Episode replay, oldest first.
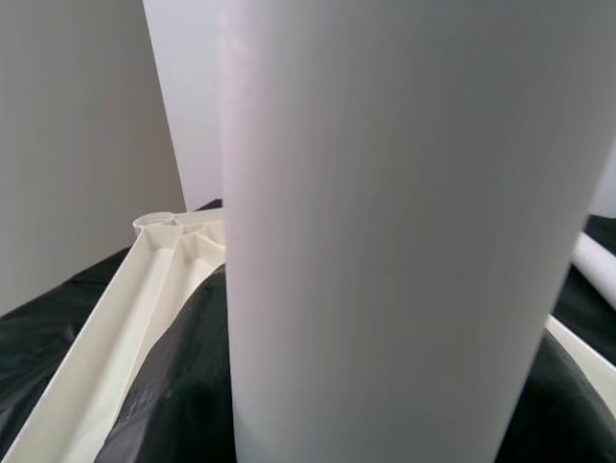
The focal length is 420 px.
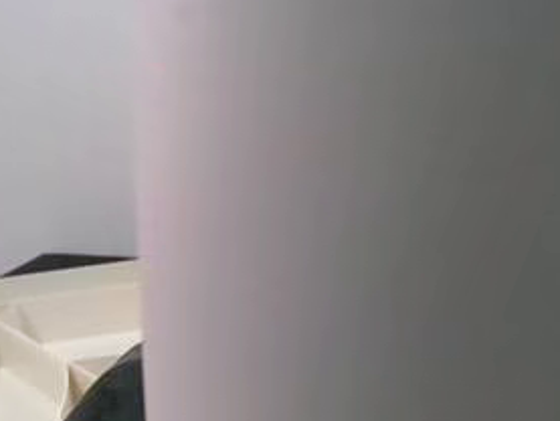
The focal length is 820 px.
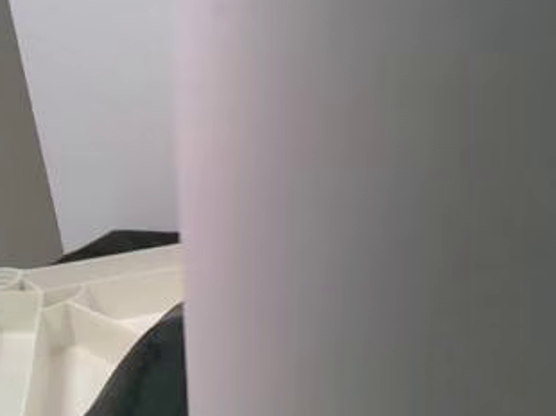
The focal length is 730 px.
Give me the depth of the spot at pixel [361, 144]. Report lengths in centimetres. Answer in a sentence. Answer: Seen from the camera, the spot at pixel [361, 144] lies at a depth of 4.8 cm.
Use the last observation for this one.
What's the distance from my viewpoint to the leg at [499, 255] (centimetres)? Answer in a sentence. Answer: The leg at [499, 255] is at a depth of 4.8 cm.
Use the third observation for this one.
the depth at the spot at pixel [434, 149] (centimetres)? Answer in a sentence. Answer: From the lens, the spot at pixel [434, 149] is about 4.7 cm away.
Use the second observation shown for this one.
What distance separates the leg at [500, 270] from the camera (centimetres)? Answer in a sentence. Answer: The depth at the leg at [500, 270] is 4.7 cm.
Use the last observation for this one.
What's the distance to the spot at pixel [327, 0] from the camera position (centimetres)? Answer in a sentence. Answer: Measured from the camera, the spot at pixel [327, 0] is 4.6 cm away.
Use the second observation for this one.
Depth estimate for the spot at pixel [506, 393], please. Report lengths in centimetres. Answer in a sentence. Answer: The image puts the spot at pixel [506, 393] at a depth of 5.0 cm.
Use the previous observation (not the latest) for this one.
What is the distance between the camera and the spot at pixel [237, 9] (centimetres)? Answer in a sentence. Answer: The range from the camera to the spot at pixel [237, 9] is 4.8 cm.
